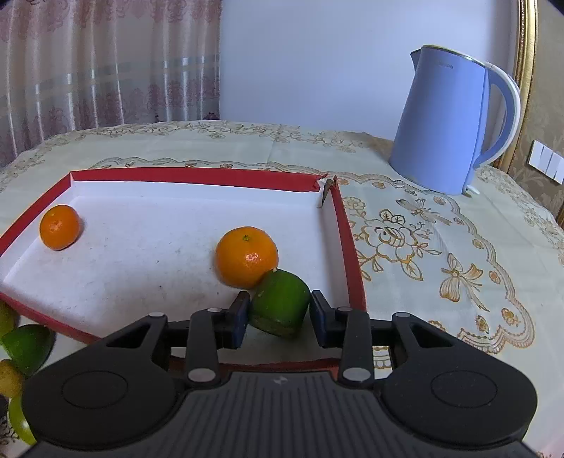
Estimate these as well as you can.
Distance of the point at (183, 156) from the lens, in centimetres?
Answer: Estimated at 36.0 centimetres.
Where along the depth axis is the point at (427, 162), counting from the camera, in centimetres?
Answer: Around 34.3 centimetres.
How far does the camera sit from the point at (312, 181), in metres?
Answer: Maybe 0.254 metres.
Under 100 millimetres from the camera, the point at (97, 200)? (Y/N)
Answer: N.
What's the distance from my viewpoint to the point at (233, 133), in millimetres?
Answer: 458 millimetres, roughly.
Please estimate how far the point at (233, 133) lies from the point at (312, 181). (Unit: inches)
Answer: approx 10.7 inches
